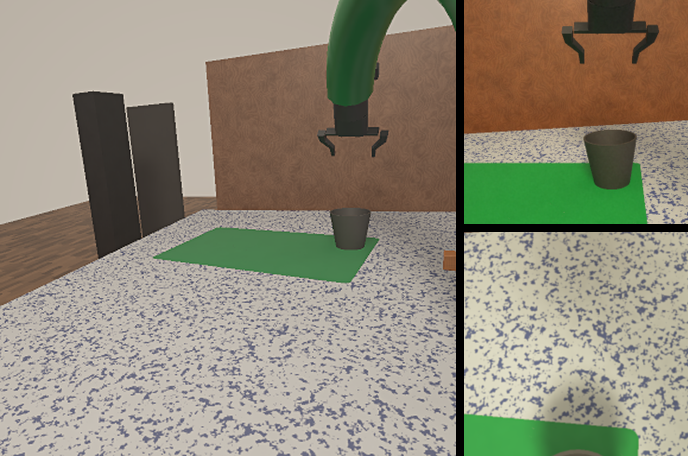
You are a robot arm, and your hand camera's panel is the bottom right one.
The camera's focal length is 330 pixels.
Question: Is the surface at (633, 361) set back farther from the camera than the surface at (522, 281)?
Answer: No

Question: The surface at (484, 253) is less than 200 millimetres from camera, true?
Answer: No

Question: need distance the surface at (484, 253) to the surface at (552, 262)
(in mm)
Answer: 95 millimetres

Question: Range to the surface at (552, 262), in mm?
Answer: 437 millimetres

Question: How distant is the surface at (522, 281) from the surface at (633, 361), in mm?
Answer: 178 millimetres

